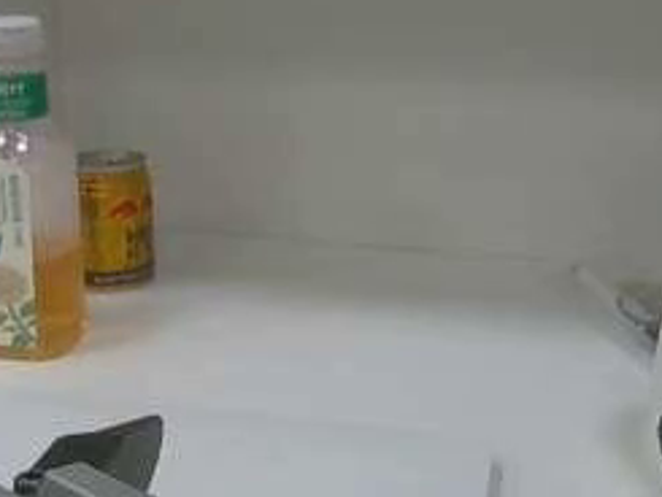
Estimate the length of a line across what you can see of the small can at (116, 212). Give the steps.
Physical size ≈ 9.4 cm
Opposite edges: (116, 152), (116, 284)
Size in the image = 284 - 152 = 132 px
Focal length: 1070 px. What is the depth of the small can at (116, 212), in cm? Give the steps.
Distance = focal length × physical size / size in the image = 1070 × 9.4 / 132 = 76.2 cm
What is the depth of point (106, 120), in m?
0.88
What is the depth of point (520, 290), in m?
0.77
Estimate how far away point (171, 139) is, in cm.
87.4
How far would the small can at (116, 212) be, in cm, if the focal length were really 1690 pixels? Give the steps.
Distance = focal length × physical size / size in the image = 1690 × 9.4 / 132 = 120.3 cm
